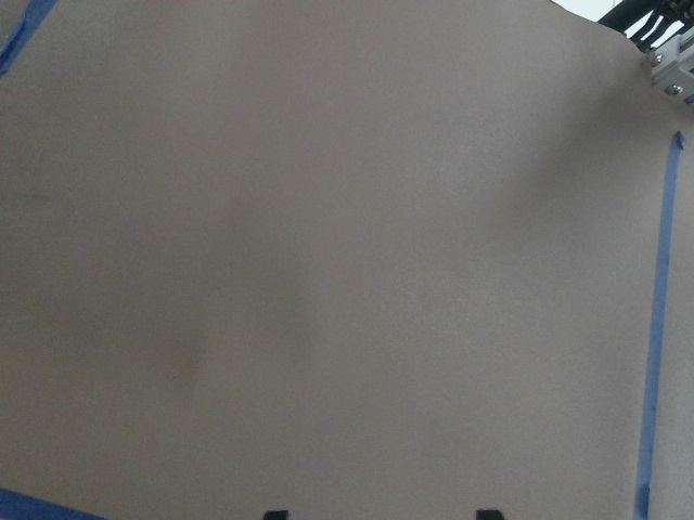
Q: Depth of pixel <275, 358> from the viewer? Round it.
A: roughly 24 cm
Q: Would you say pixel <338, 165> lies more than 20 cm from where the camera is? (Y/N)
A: Y
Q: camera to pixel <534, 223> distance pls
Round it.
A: roughly 31 cm
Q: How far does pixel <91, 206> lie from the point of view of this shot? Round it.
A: roughly 24 cm
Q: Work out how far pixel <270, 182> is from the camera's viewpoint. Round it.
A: roughly 27 cm
